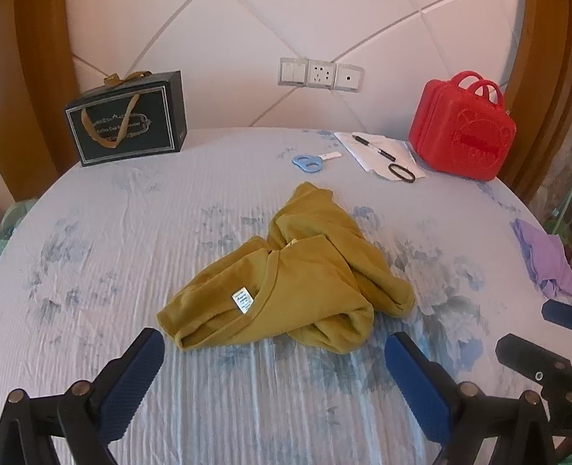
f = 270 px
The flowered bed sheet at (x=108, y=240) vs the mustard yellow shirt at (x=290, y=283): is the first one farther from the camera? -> yes
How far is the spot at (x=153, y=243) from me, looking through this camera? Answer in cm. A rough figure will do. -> 39 cm
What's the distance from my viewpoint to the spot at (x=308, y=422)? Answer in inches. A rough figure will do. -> 9 in
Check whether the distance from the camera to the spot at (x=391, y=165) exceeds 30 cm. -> yes
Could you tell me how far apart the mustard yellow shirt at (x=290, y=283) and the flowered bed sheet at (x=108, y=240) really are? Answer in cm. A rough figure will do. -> 32 cm
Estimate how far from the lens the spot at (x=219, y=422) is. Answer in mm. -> 228 mm
